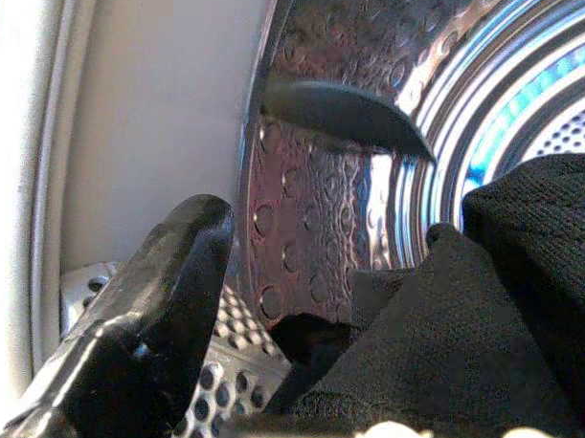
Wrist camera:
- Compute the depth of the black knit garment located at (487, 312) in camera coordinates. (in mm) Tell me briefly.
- Somewhere near 75 millimeters.
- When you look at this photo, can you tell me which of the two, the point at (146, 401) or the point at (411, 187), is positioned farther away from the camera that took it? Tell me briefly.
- Looks like the point at (411, 187).
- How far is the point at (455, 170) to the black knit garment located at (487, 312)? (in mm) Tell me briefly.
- About 488 millimeters, straight-line.
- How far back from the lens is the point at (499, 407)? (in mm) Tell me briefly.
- Roughly 64 millimeters from the viewpoint.
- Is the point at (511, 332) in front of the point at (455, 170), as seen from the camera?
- Yes
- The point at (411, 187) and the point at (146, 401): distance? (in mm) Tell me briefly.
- My estimate is 506 millimeters.
